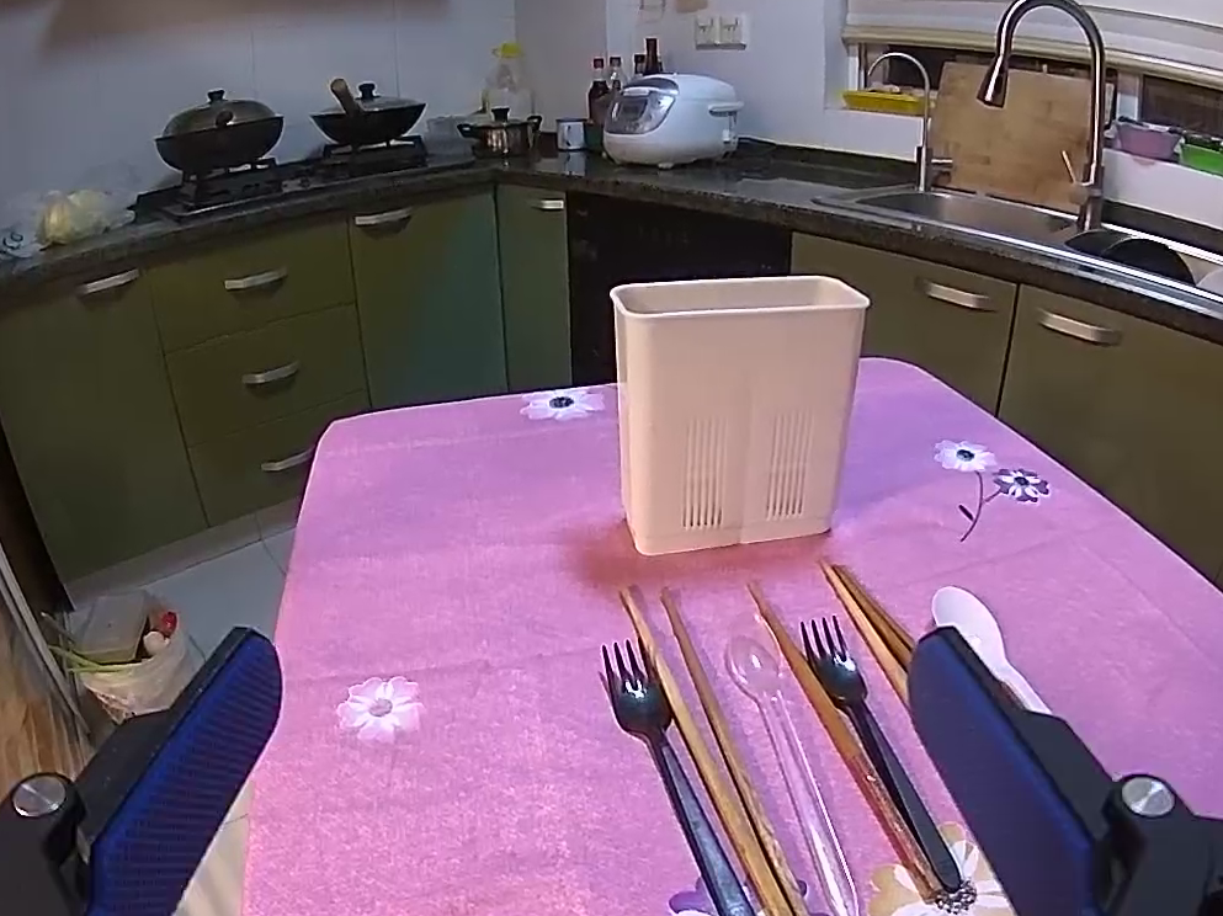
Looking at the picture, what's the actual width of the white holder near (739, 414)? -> 14.0 cm
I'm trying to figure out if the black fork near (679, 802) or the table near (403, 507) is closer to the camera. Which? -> The black fork
